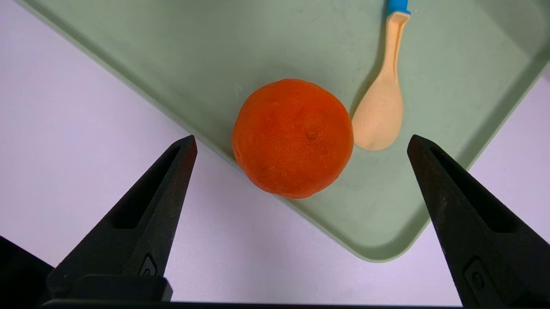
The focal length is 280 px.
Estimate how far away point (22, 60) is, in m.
0.192
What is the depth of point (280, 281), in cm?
22.7
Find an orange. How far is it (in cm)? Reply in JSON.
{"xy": [293, 133], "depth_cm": 14.2}
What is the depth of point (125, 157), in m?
0.205
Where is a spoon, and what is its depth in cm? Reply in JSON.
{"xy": [377, 119], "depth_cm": 21.4}
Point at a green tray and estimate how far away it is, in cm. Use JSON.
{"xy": [195, 50], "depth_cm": 20.4}
